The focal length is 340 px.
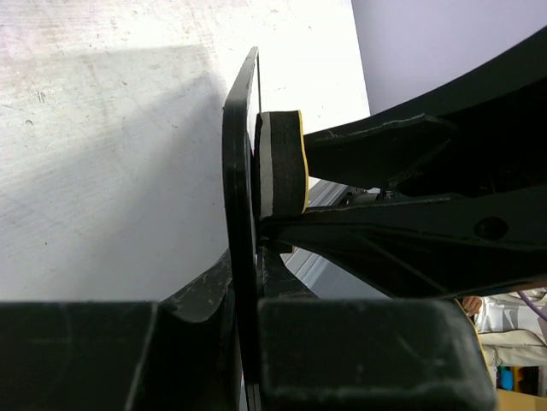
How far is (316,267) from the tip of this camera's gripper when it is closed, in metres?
0.41

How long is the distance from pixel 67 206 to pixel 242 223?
207 mm

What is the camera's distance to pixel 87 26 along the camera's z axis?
9.81 inches

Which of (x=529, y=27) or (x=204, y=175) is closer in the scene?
(x=204, y=175)

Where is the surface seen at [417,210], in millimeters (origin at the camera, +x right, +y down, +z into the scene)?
(51, 0, 113)

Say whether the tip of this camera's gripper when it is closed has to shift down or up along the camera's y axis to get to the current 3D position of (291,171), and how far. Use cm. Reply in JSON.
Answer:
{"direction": "up", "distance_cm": 2.9}

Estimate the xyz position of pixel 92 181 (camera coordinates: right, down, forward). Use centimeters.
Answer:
(-13.1, -2.1, 25.1)

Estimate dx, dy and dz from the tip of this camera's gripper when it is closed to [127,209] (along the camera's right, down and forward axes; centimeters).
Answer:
(-10.9, -1.6, 12.5)

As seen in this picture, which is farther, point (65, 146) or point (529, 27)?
point (529, 27)

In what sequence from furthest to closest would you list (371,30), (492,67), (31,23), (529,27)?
(371,30) > (529,27) > (31,23) > (492,67)

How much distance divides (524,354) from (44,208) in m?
2.04

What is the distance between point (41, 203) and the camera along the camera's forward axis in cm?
22.3

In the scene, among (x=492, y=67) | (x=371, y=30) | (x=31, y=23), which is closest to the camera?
(x=492, y=67)

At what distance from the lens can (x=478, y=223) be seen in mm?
103

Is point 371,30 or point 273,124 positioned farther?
point 371,30

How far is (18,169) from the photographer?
0.21 meters

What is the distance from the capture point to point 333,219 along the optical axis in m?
0.12

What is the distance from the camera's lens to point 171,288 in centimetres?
30.9

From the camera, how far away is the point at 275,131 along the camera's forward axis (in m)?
0.12

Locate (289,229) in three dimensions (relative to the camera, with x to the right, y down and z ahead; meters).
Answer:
(0.008, 0.008, 0.126)

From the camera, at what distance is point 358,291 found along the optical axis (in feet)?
2.26

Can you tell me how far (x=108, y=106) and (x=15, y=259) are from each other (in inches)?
5.07

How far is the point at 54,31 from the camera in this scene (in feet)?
0.76

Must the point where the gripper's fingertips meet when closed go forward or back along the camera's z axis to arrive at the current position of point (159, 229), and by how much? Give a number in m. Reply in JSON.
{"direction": "forward", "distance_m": 0.150}

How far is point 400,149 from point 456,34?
0.67 meters

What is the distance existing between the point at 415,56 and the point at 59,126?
702mm

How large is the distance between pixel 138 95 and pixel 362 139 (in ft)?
0.72
